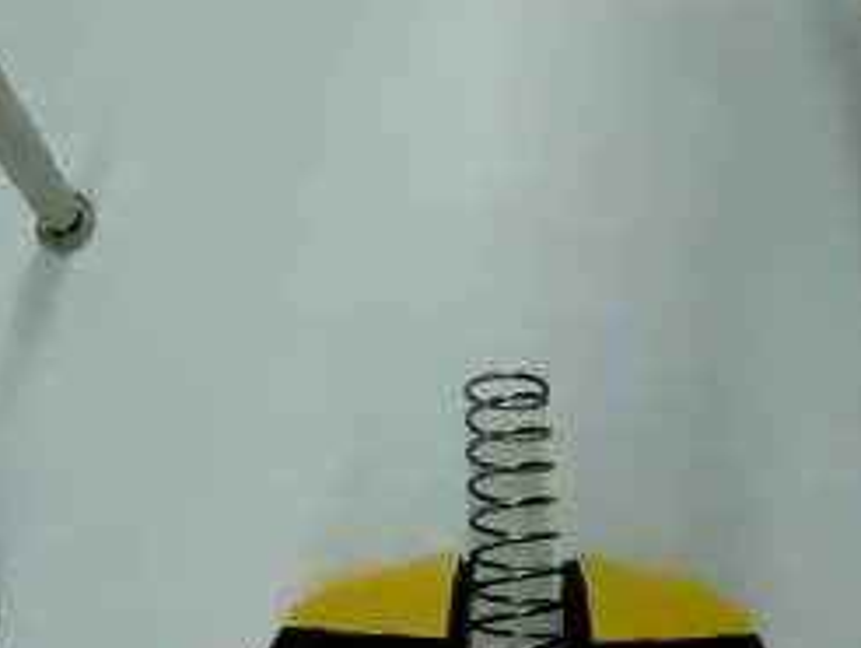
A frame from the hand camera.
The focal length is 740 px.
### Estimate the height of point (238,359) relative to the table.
Approx. 0 millimetres

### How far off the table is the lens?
Approx. 143 millimetres

